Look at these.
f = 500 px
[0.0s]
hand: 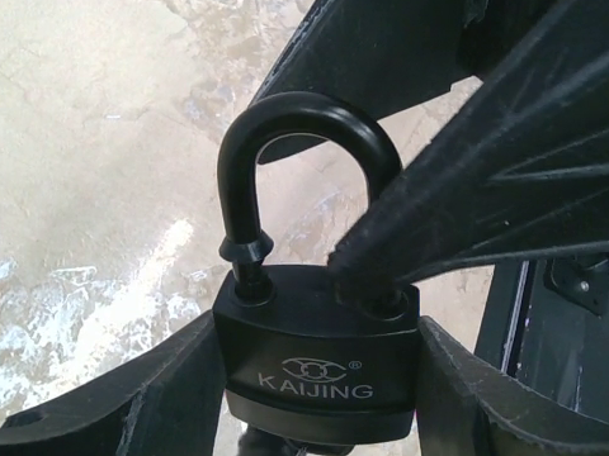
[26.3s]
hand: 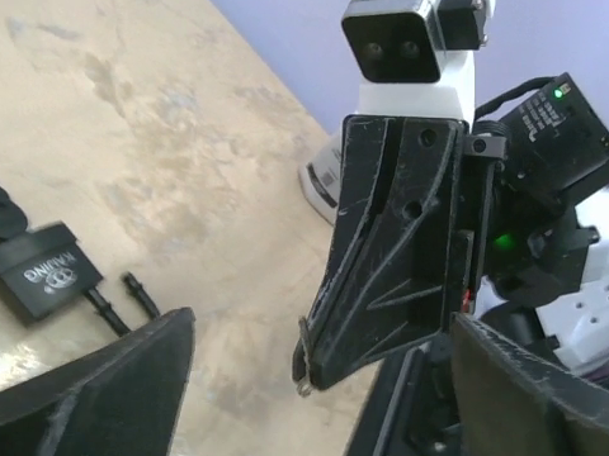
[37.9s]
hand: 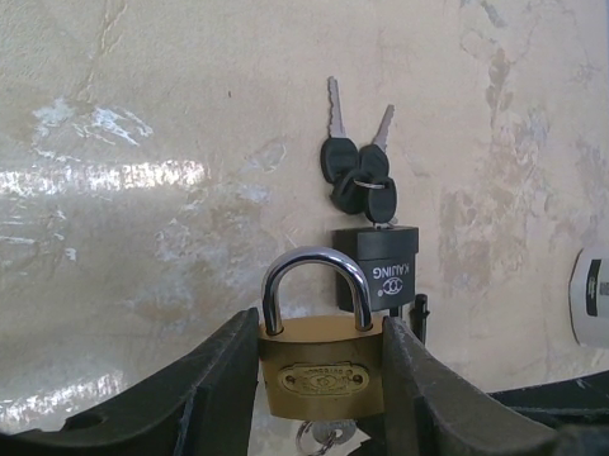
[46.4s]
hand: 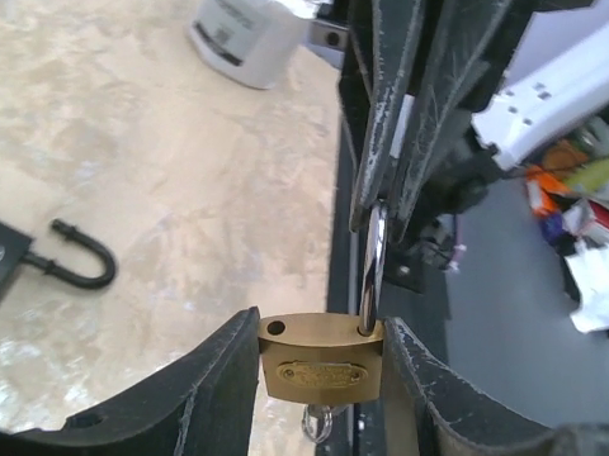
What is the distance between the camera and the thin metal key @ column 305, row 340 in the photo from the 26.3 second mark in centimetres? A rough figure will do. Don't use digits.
nineteen centimetres

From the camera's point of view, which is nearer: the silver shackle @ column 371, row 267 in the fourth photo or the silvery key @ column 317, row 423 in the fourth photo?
the silver shackle

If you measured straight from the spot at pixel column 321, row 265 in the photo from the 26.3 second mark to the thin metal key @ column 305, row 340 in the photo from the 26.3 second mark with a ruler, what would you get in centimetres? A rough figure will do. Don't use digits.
thirty-five centimetres

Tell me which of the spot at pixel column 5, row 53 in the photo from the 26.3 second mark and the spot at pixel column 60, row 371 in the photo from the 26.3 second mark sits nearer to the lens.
the spot at pixel column 60, row 371 in the photo from the 26.3 second mark

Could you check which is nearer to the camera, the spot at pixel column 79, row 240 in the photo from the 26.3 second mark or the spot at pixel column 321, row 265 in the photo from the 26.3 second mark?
the spot at pixel column 79, row 240 in the photo from the 26.3 second mark

